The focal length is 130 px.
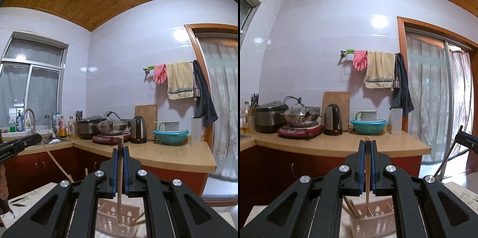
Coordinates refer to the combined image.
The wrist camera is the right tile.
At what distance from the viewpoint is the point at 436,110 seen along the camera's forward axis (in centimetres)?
134.1

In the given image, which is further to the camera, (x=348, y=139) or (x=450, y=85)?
(x=450, y=85)

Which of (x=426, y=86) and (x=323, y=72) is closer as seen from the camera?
(x=323, y=72)

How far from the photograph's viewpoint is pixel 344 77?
1135 mm

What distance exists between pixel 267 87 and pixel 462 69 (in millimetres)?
2669

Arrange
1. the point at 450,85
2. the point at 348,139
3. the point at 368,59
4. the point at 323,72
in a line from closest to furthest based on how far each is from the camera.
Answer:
1. the point at 348,139
2. the point at 368,59
3. the point at 323,72
4. the point at 450,85

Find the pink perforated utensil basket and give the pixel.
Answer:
(374,225)

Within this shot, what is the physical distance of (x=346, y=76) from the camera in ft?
3.719

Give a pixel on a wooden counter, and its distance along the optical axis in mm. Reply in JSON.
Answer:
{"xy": [335, 145], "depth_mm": 693}

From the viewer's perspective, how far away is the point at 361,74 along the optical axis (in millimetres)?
1129

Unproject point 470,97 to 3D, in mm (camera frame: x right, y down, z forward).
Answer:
(1693, -313, 1324)

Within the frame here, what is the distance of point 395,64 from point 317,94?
798 mm

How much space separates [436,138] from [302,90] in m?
1.657

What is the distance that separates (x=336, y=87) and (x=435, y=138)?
1320 mm

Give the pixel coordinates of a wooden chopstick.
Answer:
(367, 185)

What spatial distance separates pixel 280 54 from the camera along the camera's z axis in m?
1.117

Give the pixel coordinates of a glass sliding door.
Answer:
(429, 114)

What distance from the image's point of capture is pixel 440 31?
1047 millimetres

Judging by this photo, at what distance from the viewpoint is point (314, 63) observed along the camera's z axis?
1.124 metres

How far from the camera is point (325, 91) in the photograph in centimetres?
114.8

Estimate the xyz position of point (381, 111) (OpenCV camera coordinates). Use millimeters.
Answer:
(215, -70, 1159)
